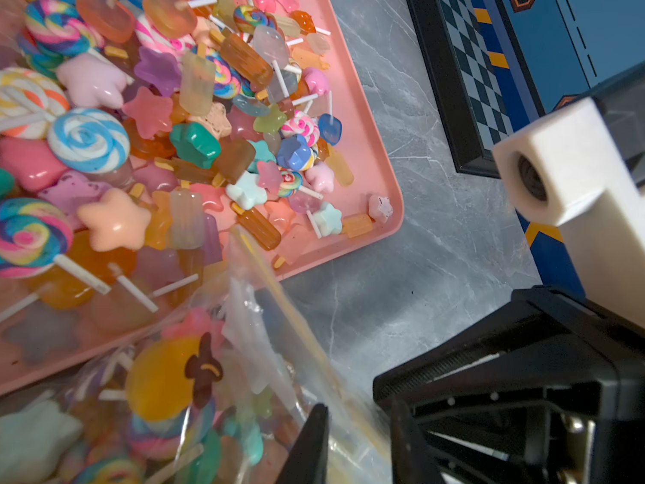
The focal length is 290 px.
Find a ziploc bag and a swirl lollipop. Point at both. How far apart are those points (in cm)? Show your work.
Ziploc bag: at (168, 431), depth ≈ 9.6 cm
Swirl lollipop: at (88, 138), depth ≈ 12.3 cm
Difference in the image plane ≈ 11.4 cm
Depth difference = 12.3 − 9.6 = 2.7 cm
Distance = √(difference in the image plane² + depth difference²) = √(11.4² + 2.7²) = 11.7 cm
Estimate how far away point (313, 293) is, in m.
0.200
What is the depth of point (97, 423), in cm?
9.9
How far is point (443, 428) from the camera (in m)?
0.126
